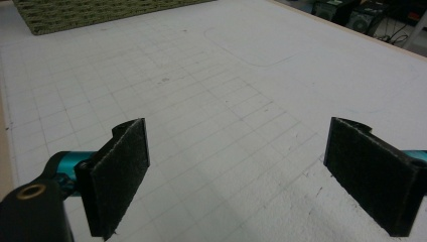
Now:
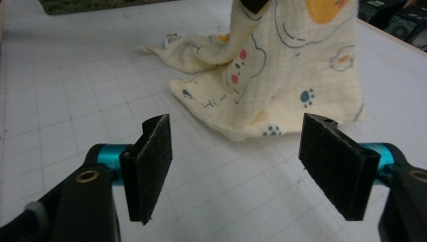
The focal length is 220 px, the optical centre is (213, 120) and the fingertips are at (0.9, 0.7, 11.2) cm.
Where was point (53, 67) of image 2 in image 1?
[45, 74]
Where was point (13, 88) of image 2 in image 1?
[13, 92]
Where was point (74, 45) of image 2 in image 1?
[60, 56]
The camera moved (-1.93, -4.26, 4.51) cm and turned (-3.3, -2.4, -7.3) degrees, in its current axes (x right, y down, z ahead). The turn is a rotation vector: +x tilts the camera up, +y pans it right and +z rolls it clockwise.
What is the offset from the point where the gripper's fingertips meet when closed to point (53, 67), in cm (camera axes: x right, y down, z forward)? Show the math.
Match in image 1: (45, 74)
Lens distortion: small
With the camera's turn undone = (45, 74) rotated by (3.3, 2.4, 7.3) degrees = (64, 42)
Parallax in y = 42 - 67 = -25 px
Pixels from centre = 42 - 120 = -78 px
Depth = (focal length * move down - pixels from centre * move ahead) / parallax = (220 * (-4.26) - (-78) * 4.51) / (-25) = (-937.2 - (-351.78)) / (-25) = -585.42 / (-25) = 23.4 cm
Right of the camera: about -17.2 cm
Down from the camera: about -5.8 cm
From the fingertips = (right, down, depth) - fingertips = (-17.2, -5.8, 23.4) - (0.9, 0.7, 11.2) = (-18.1, -6.5, 12.2) cm
Between the fingers? no
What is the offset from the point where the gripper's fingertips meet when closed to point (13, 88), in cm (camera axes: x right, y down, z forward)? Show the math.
Match in image 1: (13, 92)
Lens distortion: small
With the camera's turn undone = (13, 92) rotated by (3.3, 2.4, 7.3) degrees = (33, 56)
Parallax in y = 56 - 88 = -32 px
Pixels from centre = 56 - 120 = -64 px
Depth = (focal length * move down - pixels from centre * move ahead) / parallax = (220 * (-4.26) - (-64) * 4.51) / (-32) = (-937.2 - (-288.64)) / (-32) = -648.56 / (-32) = 20.3 cm
Right of the camera: about -18.6 cm
Down from the camera: about -3.0 cm
From the fingertips = (right, down, depth) - fingertips = (-18.6, -3.0, 20.3) - (0.9, 0.7, 11.2) = (-19.5, -3.7, 9.1) cm
Between the fingers? no
